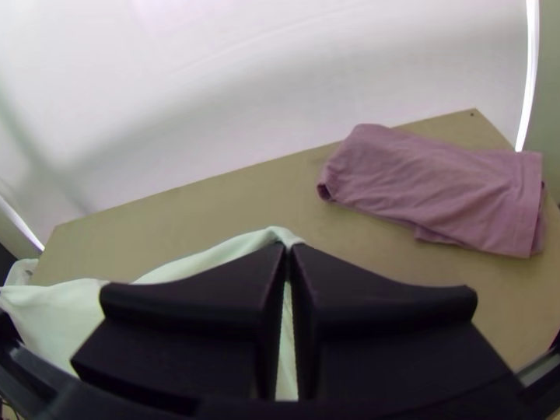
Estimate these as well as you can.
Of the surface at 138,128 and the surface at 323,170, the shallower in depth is the surface at 323,170.
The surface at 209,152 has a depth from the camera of 52.8 centimeters.
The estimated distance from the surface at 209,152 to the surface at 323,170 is 27.2 centimeters.
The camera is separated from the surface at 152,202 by 52.7 centimeters.
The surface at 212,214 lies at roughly 43.4 centimeters from the camera.
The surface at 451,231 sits 24.8 centimeters from the camera.
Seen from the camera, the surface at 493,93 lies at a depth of 40.4 centimeters.
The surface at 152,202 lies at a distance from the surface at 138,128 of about 15.9 centimeters.
